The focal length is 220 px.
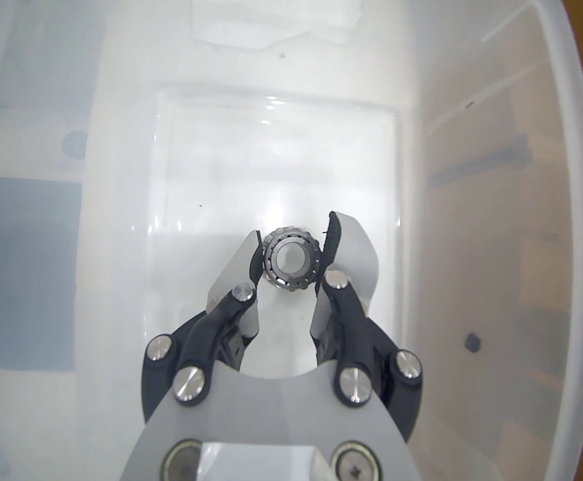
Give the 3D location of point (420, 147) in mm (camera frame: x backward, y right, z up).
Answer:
(-159, 94, 68)

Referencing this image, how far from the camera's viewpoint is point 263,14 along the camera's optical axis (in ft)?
0.480

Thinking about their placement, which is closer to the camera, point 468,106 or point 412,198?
point 468,106

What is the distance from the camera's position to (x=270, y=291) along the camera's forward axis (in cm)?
14.5

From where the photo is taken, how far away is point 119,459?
0.124 meters

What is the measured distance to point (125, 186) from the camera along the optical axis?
130mm

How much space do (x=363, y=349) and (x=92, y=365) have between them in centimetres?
16.0

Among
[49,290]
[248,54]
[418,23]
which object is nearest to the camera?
[49,290]

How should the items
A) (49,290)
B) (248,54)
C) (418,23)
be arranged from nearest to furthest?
(49,290) < (248,54) < (418,23)

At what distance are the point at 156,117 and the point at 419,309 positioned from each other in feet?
0.715

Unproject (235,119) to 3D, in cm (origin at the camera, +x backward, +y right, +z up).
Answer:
(-14.2, -3.8, 8.0)

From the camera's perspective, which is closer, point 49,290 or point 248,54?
point 49,290

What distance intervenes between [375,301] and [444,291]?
0.043m

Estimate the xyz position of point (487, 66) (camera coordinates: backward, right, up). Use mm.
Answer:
(-108, 106, 94)

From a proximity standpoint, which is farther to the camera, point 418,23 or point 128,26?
point 418,23

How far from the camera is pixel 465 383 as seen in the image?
0.393 ft

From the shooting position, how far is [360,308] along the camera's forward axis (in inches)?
3.13

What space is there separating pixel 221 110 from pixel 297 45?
7.5cm

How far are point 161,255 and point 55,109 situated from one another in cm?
11.9

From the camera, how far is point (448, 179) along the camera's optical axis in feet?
0.452

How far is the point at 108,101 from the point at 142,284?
12.0 centimetres

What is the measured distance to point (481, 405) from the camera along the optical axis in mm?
110

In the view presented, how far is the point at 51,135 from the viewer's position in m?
0.122
